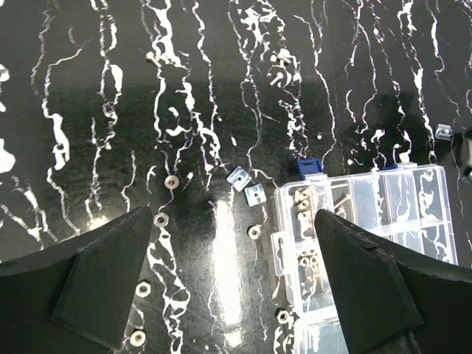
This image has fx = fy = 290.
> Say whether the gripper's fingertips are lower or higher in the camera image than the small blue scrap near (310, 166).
The gripper's fingertips are lower in the camera image.
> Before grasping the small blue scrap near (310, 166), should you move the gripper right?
yes
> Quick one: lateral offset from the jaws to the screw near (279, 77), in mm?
I'd say 47 mm to the right.
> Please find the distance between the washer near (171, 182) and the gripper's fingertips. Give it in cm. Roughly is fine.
About 16 cm straight-line.
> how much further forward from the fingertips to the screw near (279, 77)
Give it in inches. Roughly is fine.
Roughly 8 in ahead of the tips.
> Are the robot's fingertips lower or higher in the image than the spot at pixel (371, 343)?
In the image, the robot's fingertips appear higher than the spot at pixel (371, 343).
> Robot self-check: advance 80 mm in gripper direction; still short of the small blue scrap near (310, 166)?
yes
